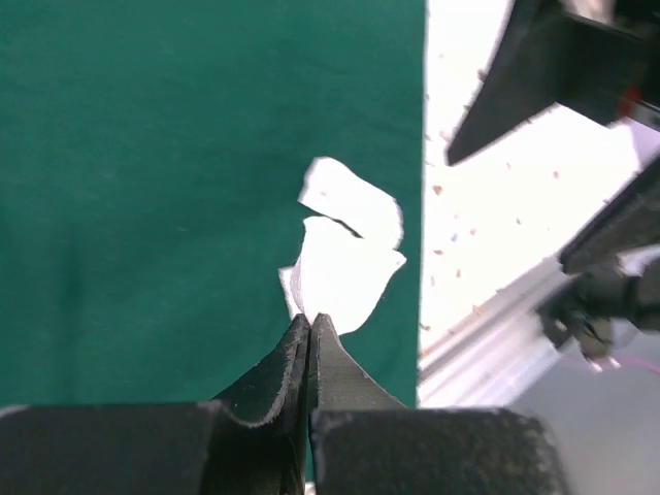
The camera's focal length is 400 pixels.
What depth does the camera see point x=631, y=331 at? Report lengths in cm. 62.7
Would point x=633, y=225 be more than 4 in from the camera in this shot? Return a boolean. true
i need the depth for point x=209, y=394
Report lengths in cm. 31.7
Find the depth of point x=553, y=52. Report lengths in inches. 8.2
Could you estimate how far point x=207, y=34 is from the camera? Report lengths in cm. 33.2
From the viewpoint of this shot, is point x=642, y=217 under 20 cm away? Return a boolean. true
